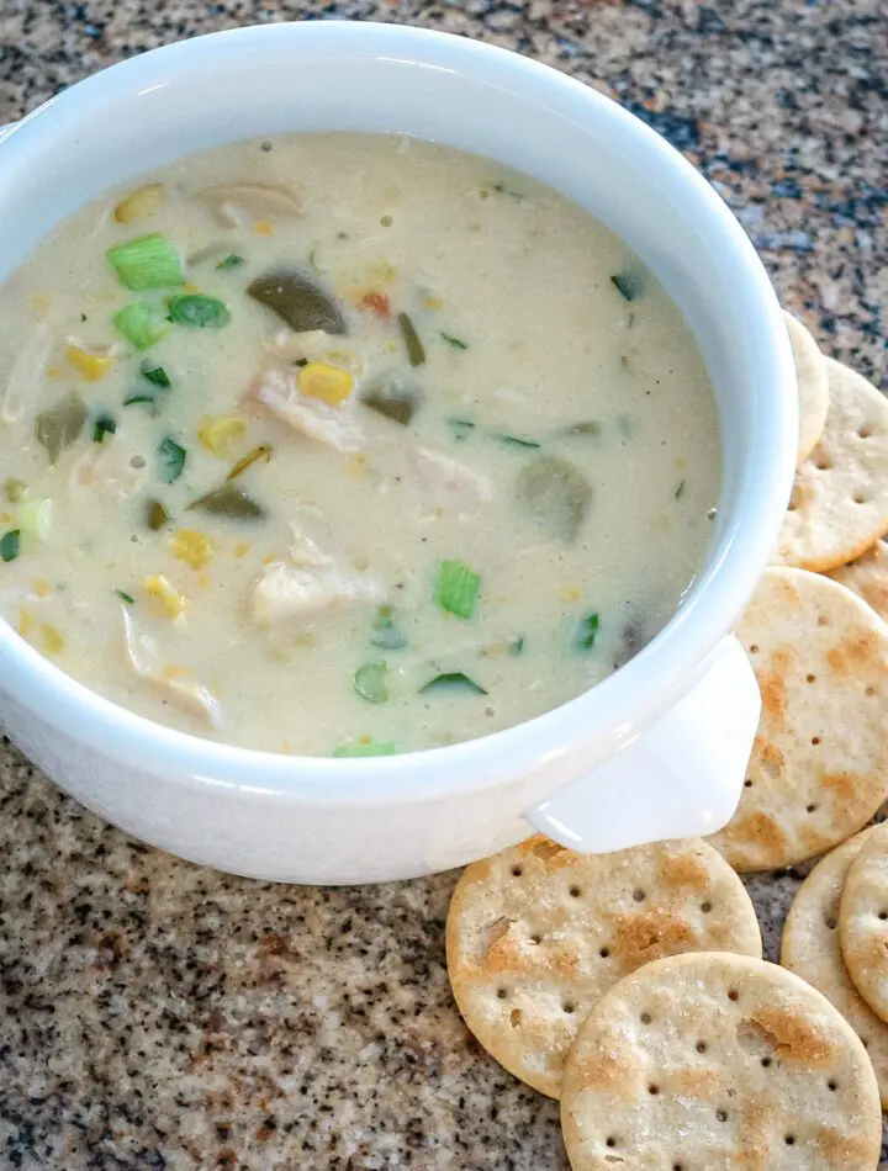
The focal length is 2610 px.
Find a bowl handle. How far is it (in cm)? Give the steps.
Position in the image: (667, 769)
Edge pixels: (569, 846), (759, 695)
Size in pixels = √((759 − 569)² + (846 − 695)²) = 243 px
Physical size ≈ 3.7 cm
Distance = focal length × physical size / size in pixels = 2610 × 3.7 / 243 = 39.7 cm
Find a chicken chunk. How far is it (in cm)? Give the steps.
Position in the image: (308, 592)
Edge pixels: (250, 597), (380, 587)
Size in pixels = √((380 − 250)² + (597 − 587)²) = 130 px
Physical size ≈ 2.0 cm
Distance = focal length × physical size / size in pixels = 2610 × 2.0 / 130 = 40.2 cm
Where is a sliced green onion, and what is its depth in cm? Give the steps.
Position in the image: (147, 263)
Edge pixels: (106, 254), (181, 271)
Size in pixels = √((181 − 106)² + (271 − 254)²) = 77 px
Physical size ≈ 1.3 cm
Distance = focal length × physical size / size in pixels = 2610 × 1.3 / 77 = 44.1 cm
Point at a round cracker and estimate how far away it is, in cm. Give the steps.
Position in the image: (577, 937)
Edge pixels: (454, 994), (730, 870)
Size in pixels = √((730 − 454)² + (994 − 870)²) = 303 px
Physical size ≈ 5.0 cm
Distance = focal length × physical size / size in pixels = 2610 × 5.0 / 303 = 43.1 cm
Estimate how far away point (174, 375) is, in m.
0.43
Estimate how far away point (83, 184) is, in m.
0.44
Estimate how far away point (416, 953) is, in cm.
44.0
